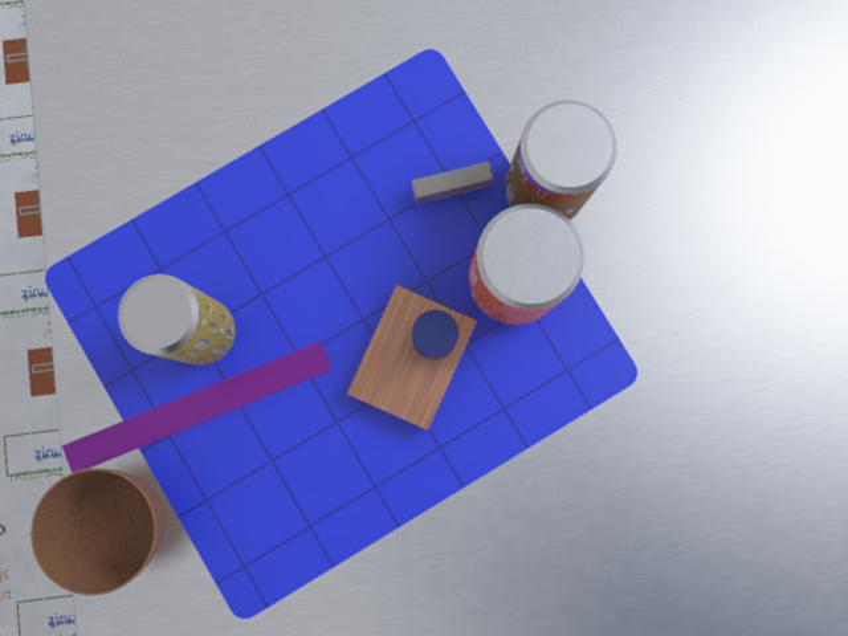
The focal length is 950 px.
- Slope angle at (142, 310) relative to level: 0°
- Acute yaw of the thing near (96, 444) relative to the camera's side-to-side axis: 22°
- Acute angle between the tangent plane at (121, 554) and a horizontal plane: 0°
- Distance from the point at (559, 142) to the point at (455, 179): 12 centimeters
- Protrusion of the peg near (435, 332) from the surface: 4 centimeters
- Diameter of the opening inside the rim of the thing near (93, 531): 8 centimeters
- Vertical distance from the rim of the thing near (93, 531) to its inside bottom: 6 centimeters
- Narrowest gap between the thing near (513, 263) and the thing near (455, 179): 4 centimeters
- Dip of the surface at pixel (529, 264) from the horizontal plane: 0°
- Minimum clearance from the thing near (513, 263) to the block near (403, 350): 1 centimeter
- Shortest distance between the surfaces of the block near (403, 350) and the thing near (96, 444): 2 centimeters
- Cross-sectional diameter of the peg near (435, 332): 3 centimeters
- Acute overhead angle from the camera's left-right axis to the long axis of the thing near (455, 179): 14°
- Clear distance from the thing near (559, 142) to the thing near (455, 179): 1 centimeter
